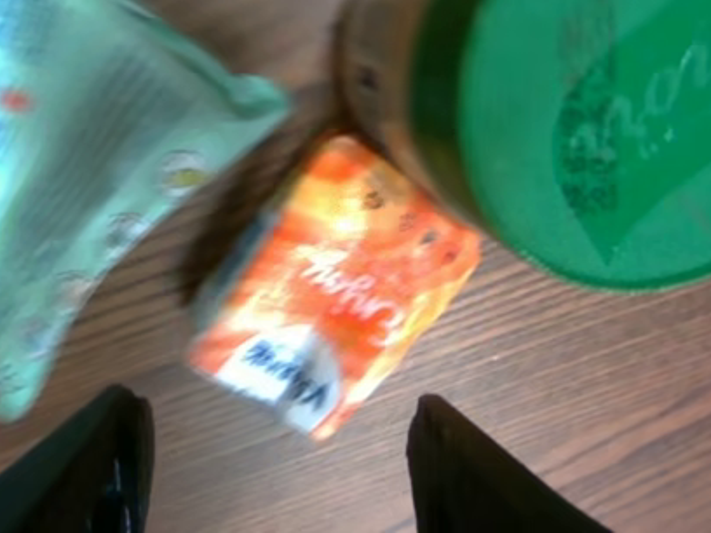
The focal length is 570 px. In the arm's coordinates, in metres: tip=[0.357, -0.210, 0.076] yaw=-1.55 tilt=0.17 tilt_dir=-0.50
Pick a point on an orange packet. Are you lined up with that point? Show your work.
Orange packet: at (345, 272)
Spot straight below the gripper: (254, 284)
Offset right in the picture ≈ 0.024 m
Offset up in the picture ≈ 0.004 m
Picture right, in the arm's axes = (cos(yaw), sin(yaw)) = (cos(-1.55), sin(-1.55)) = (0.021, -1.000)
Picture up, in the arm's axes = (-sin(yaw), cos(yaw)) = (1.000, 0.021)
Move = offset right × picture right + offset up × picture up = 0.024 × (0.021, -1.000) + 0.004 × (1.000, 0.021) = (0.005, -0.024) m
Goal = tip + move = (0.357, -0.210) + (0.005, -0.024) = (0.362, -0.234) m
Length of the move = √(0.005² + (-0.024)²) = 0.025 m
Lined up (within 0.02 m)? 0.025 ≥ 0.02, so no
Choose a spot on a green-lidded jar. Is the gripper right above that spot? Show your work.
Green-lidded jar: at (584, 65)
Spot straight below the gripper: (254, 284)
Offset right in the picture ≈ 0.042 m
Offset up in the picture ≈ 0.059 m
Picture right, in the arm's axes = (cos(yaw), sin(yaw)) = (cos(-1.55), sin(-1.55)) = (0.021, -1.000)
Picture up, in the arm's axes = (-sin(yaw), cos(yaw)) = (1.000, 0.021)
Move = offset right × picture right + offset up × picture up = 0.042 × (0.021, -1.000) + 0.059 × (1.000, 0.021) = (0.060, -0.041) m
Goal = tip + move = (0.357, -0.210) + (0.060, -0.041) = (0.417, -0.251) m
Length of the move = √(0.060² + (-0.041)²) = 0.073 m
Lined up (within 0.02 m)? 0.073 ≥ 0.02, so no
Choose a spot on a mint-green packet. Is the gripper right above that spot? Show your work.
Mint-green packet: at (61, 117)
Spot straight below the gripper: (254, 284)
Offset right in the picture ≈ -0.044 m
Offset up in the picture ≈ 0.045 m
Picture right, in the arm's axes = (cos(yaw), sin(yaw)) = (cos(-1.55), sin(-1.55)) = (0.021, -1.000)
Picture up, in the arm's axes = (-sin(yaw), cos(yaw)) = (1.000, 0.021)
Move = offset right × picture right + offset up × picture up = -0.044 × (0.021, -1.000) + 0.045 × (1.000, 0.021) = (0.044, 0.045) m
Goal = tip + move = (0.357, -0.210) + (0.044, 0.045) = (0.401, -0.165) m
Length of the move = √(0.044² + 0.045²) = 0.063 m
Lined up (within 0.02 m)? 0.063 ≥ 0.02, so no
